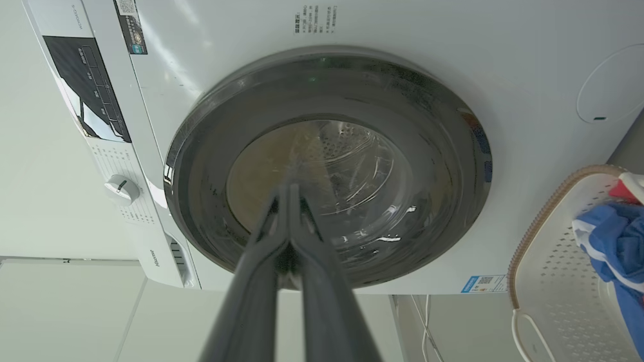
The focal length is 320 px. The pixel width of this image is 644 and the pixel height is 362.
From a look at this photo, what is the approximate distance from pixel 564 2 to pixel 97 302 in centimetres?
178.4

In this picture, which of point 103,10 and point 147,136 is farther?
point 147,136

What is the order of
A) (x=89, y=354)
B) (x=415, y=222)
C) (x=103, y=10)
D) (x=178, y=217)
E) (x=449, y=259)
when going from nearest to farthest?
(x=103, y=10) < (x=178, y=217) < (x=415, y=222) < (x=449, y=259) < (x=89, y=354)

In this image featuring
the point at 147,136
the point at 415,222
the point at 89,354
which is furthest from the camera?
the point at 89,354

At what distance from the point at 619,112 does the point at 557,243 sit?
20.9 centimetres

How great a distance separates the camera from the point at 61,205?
1.24 meters

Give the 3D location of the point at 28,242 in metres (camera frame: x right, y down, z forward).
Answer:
(-1.427, 0.303, 1.372)

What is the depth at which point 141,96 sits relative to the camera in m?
0.40

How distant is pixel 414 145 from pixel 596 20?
24.5 cm

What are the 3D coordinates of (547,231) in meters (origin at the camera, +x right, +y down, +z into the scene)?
(0.345, 0.078, 0.527)

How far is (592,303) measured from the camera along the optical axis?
562 mm

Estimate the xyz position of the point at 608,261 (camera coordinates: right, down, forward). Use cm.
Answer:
(32.5, 9.2, 38.9)

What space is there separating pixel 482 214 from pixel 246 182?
0.41m

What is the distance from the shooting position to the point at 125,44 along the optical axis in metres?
0.35

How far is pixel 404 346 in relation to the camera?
1345mm

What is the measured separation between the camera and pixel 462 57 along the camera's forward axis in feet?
1.31

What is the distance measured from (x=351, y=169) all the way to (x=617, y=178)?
34.4 cm

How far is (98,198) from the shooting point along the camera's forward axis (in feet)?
4.02

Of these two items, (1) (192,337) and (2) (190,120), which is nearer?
(2) (190,120)

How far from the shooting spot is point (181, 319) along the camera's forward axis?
132.1 centimetres

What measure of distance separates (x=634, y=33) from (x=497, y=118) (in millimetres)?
176

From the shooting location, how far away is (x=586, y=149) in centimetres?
51.2
